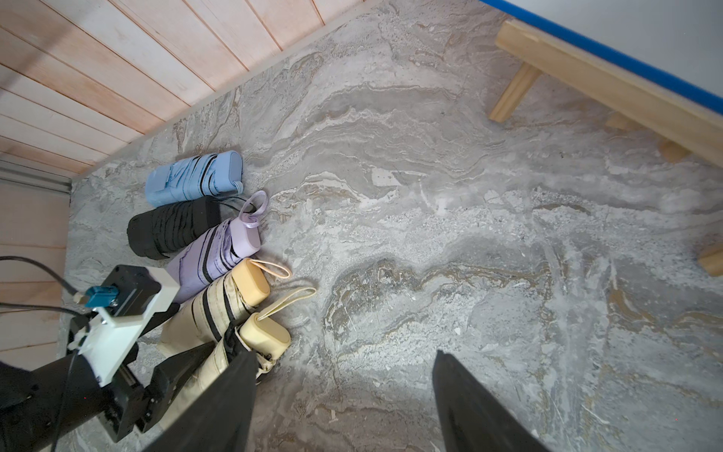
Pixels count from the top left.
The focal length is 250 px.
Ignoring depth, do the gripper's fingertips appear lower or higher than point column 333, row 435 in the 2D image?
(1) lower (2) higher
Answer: 2
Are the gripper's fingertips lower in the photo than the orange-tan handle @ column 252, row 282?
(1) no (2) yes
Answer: 2
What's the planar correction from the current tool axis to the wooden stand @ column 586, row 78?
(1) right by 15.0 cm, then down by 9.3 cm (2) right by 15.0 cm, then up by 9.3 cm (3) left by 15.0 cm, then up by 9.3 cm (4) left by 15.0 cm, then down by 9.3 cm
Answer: 2
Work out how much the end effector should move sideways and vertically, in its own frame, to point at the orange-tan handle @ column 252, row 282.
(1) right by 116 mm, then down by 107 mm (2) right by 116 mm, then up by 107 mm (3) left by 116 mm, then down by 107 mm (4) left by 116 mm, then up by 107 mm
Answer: 3
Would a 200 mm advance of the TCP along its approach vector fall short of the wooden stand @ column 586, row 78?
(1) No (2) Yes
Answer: 1
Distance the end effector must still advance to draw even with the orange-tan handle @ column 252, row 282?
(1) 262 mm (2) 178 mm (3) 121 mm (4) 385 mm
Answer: 2
